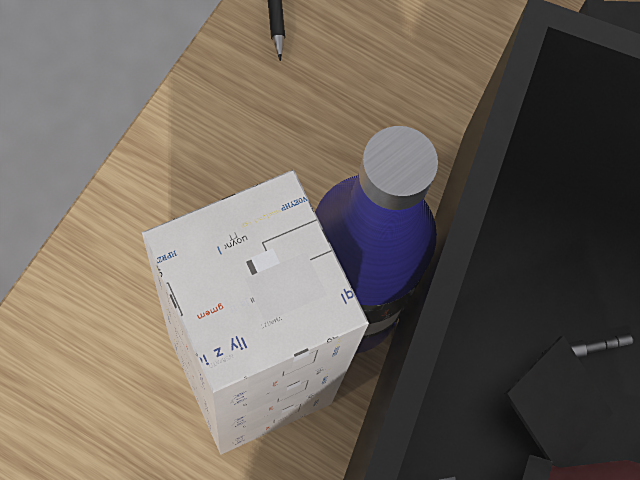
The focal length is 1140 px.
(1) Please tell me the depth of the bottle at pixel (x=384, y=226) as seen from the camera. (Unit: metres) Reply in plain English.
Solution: The bottle at pixel (x=384, y=226) sits about 0.487 m away.
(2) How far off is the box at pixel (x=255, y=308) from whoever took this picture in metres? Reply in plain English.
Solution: About 0.464 m.
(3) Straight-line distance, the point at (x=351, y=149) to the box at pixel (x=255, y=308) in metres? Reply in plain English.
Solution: I get 0.260 m.
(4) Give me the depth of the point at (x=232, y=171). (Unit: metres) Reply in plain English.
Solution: Close to 0.696 m.
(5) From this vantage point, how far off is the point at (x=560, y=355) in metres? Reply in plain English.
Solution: Roughly 0.649 m.
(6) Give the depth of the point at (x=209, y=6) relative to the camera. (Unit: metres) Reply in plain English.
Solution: That's 1.697 m.
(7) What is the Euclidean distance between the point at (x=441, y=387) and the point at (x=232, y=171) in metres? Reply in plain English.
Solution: My estimate is 0.180 m.
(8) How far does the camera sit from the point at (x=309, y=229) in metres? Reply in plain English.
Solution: About 0.475 m.
